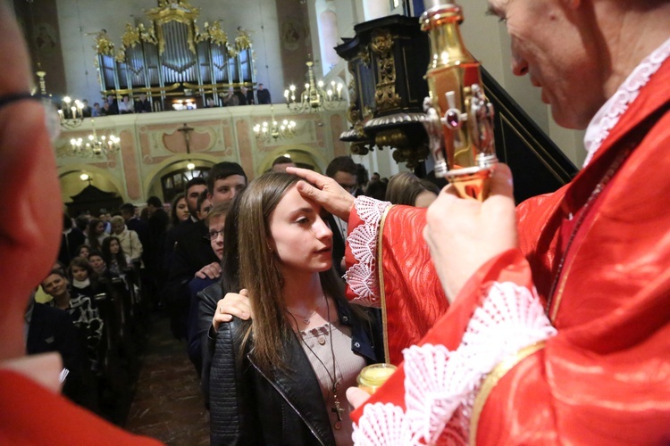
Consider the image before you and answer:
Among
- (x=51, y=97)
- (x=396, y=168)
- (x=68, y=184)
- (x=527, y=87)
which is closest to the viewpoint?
(x=51, y=97)

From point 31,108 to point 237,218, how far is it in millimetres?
1706

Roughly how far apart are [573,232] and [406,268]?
2.32 ft

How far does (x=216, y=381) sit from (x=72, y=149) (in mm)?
13368

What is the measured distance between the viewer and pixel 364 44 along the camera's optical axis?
4.99 m

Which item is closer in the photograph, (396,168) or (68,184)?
(396,168)

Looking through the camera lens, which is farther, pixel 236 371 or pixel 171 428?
pixel 171 428

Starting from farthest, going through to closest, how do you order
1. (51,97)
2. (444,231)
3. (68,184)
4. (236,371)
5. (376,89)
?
(68,184), (376,89), (236,371), (444,231), (51,97)

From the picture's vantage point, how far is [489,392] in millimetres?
799

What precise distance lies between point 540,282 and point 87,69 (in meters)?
17.9

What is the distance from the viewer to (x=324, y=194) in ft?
6.12

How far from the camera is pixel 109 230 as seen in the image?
343 inches

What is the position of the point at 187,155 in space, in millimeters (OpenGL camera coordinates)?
(-4167, 1901, -15609)

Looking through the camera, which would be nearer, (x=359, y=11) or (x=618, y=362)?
(x=618, y=362)

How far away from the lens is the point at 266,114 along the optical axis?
51.8 ft

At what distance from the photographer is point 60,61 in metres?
16.2

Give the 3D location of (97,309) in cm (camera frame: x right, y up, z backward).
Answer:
(-143, -52, -333)

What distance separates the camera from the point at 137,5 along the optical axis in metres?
17.1

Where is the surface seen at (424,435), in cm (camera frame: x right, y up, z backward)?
(14, -33, -85)

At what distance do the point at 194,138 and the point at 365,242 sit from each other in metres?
14.8

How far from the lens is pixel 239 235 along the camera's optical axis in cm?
197

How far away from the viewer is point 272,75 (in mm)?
17703

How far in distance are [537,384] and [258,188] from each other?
1362 mm
